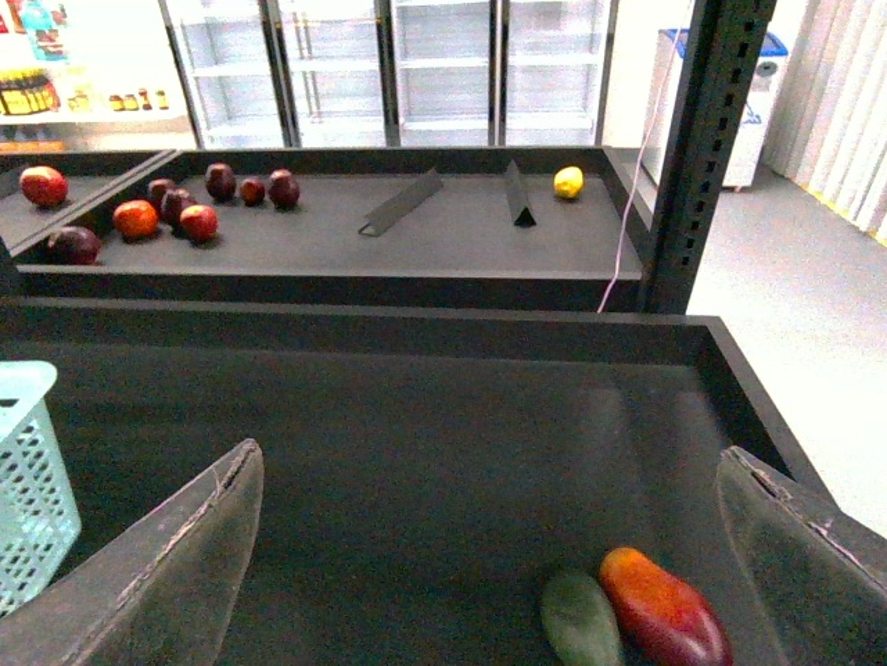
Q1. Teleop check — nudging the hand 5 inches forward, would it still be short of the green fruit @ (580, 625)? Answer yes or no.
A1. Yes.

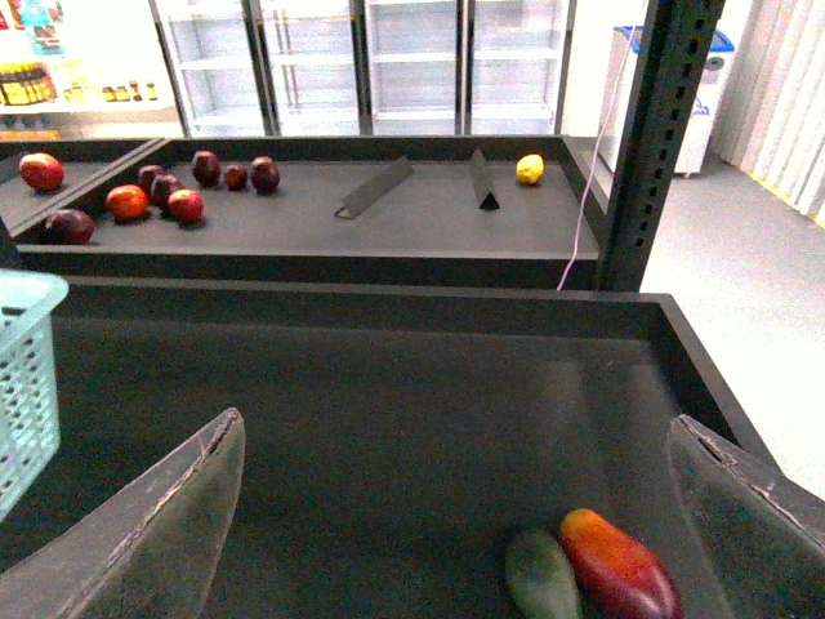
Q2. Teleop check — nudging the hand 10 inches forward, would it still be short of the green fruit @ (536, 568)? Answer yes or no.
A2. No.

